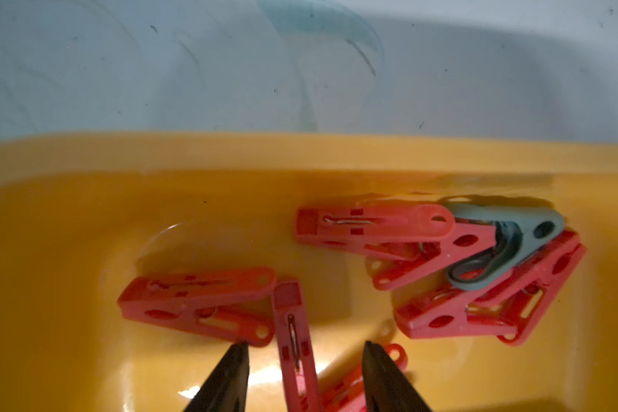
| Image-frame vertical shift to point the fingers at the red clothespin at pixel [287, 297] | up |
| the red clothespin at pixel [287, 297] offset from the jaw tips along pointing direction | 1.2cm |
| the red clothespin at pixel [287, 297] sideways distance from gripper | 0.8cm left |
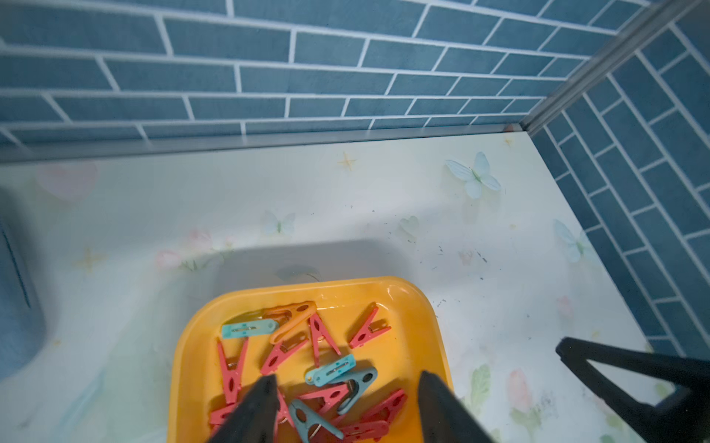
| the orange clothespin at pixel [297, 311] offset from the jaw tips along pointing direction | 14.8cm |
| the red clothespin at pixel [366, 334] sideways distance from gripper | 2.3cm right |
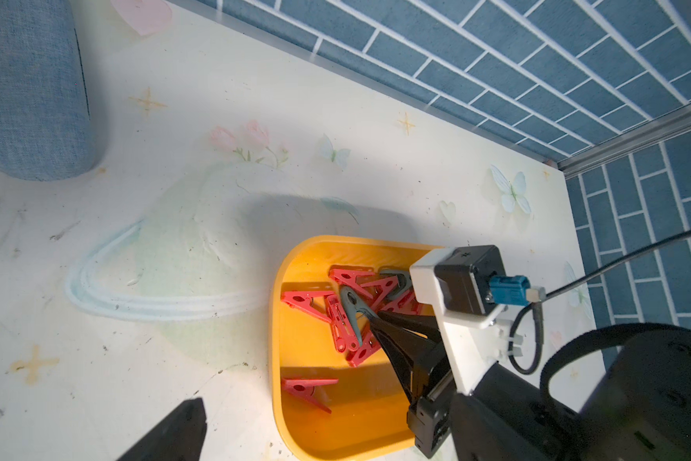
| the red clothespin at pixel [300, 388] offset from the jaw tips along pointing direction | 10.5cm |
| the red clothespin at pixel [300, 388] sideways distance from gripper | 2.6cm left |
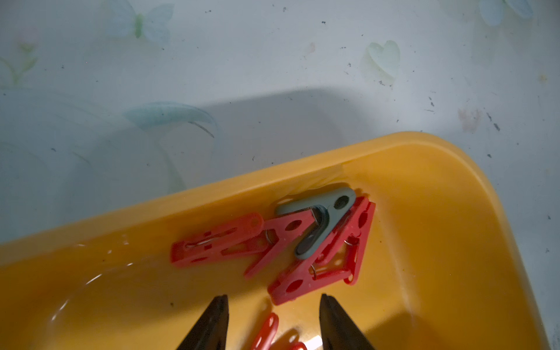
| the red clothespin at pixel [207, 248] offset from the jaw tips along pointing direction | 2.4cm |
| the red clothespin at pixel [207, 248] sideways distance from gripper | 3.9cm left |
